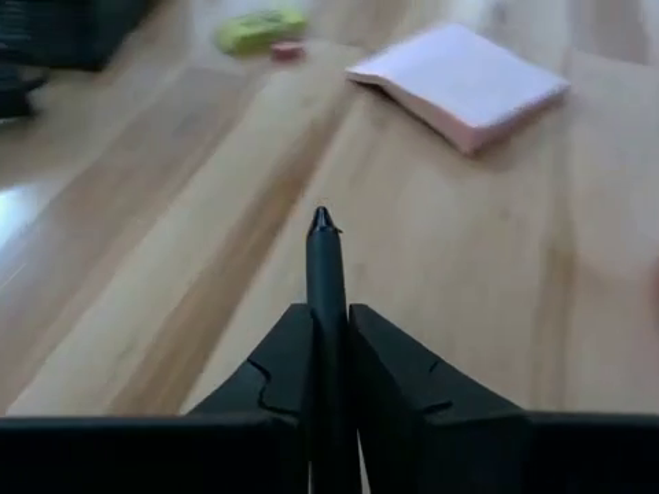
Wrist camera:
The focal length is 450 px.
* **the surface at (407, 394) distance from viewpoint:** 64 mm.
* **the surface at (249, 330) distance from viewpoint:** 135 mm.
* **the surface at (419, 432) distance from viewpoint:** 58 mm.
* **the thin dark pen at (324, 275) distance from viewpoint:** 105 mm.
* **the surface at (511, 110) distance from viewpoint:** 195 mm.
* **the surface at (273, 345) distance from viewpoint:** 80 mm.
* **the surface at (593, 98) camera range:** 222 mm.
